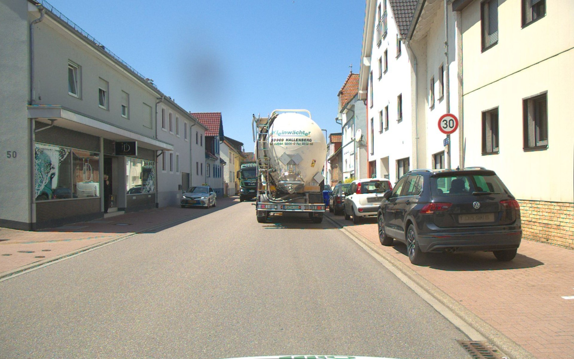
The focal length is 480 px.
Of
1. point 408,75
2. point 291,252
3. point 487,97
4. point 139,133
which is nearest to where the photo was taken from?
point 291,252

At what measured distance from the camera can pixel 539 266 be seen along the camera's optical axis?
7.94 m

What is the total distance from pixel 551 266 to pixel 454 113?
7460mm

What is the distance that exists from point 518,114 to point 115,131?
49.4ft

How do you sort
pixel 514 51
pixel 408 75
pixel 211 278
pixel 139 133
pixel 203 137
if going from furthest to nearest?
pixel 203 137
pixel 139 133
pixel 408 75
pixel 514 51
pixel 211 278

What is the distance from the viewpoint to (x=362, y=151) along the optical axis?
37.3 metres

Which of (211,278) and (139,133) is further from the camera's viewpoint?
(139,133)

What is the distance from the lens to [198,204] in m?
31.6

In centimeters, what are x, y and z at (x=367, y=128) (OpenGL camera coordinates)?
(518, 313, -3287)

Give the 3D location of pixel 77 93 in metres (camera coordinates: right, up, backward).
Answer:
(-8.37, 3.11, -18.89)

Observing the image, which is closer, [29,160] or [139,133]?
[29,160]

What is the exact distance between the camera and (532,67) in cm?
1076

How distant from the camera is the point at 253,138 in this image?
15.8 m

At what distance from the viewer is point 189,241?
12704mm

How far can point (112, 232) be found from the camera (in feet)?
50.9

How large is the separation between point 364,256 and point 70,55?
1386 centimetres

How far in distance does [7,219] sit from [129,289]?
1017 cm

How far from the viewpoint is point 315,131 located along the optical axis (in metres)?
16.1

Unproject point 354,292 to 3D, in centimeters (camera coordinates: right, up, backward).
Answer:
(86, -151, -663)

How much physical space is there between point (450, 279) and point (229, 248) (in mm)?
5376

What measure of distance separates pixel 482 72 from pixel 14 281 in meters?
11.9

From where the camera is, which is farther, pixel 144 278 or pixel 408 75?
pixel 408 75

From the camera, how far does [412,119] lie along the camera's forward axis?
67.1 feet
